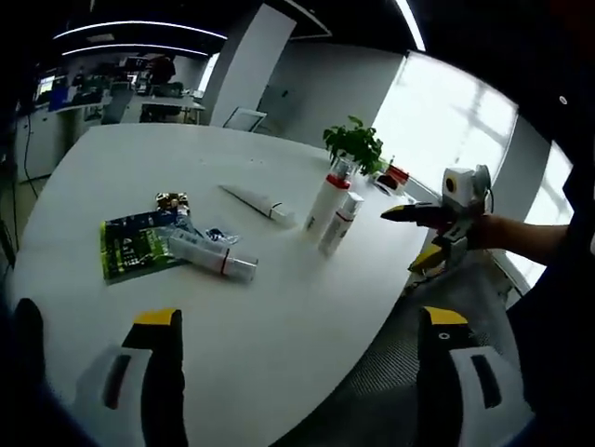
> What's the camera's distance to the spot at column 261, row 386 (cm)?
14.0 centimeters or so.
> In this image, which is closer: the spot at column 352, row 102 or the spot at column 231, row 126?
The spot at column 231, row 126 is nearer.
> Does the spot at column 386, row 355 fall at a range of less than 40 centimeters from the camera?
yes
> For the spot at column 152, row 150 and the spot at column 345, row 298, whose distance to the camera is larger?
Probably the spot at column 152, row 150.
